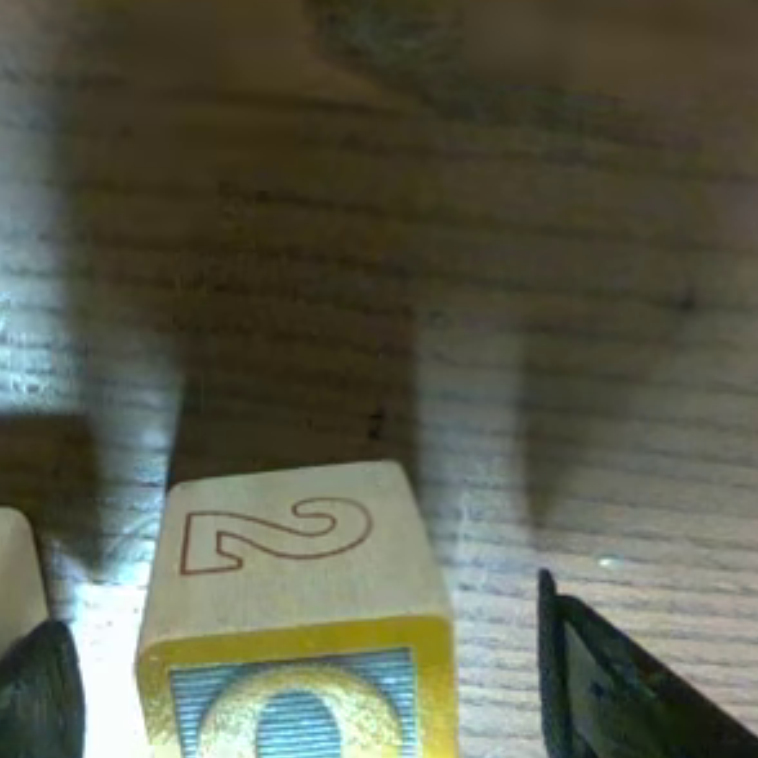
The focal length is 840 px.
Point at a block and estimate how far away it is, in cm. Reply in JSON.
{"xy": [295, 638], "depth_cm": 7.5}
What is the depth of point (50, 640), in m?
0.09
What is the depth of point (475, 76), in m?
0.09
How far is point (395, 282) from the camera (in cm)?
9.5
